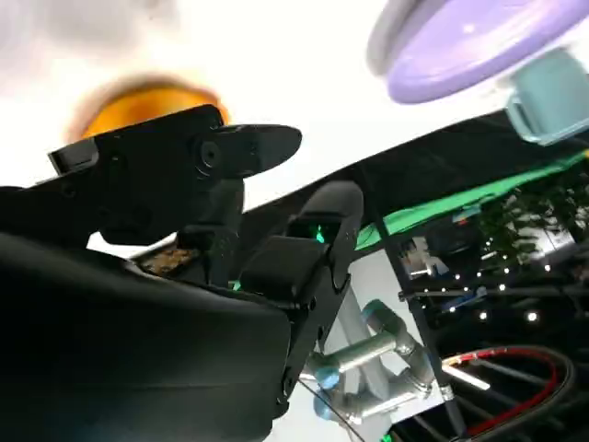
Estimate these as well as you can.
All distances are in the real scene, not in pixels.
(1) What is the direct line distance between point (44, 110) and point (493, 241)?
Solution: About 439.8 cm.
(2) what is distance of point (560, 345) to the camera
Solution: About 425.2 cm.
(3) What's the camera's distance to point (493, 241)?
Solution: About 392.8 cm.
(4) Is point (224, 57) farther from the camera than point (518, 218), or is it the other way around?
Solution: Point (518, 218).
(5) Am I right that point (141, 26) is closer to the camera than point (44, 110), or not? Return a boolean.
Solution: True
(6) If I'm looking through this camera, how far away is point (266, 45)?
Solution: About 21.8 cm.
